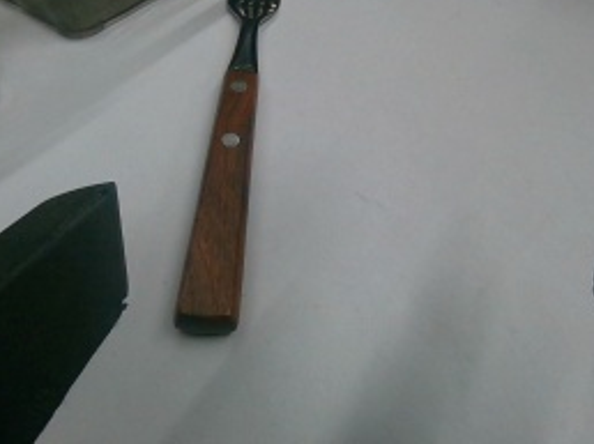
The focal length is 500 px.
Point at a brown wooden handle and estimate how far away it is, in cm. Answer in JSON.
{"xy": [210, 295], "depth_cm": 12.8}
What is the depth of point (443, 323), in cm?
14.0
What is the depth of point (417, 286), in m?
0.15
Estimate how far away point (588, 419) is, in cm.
12.7
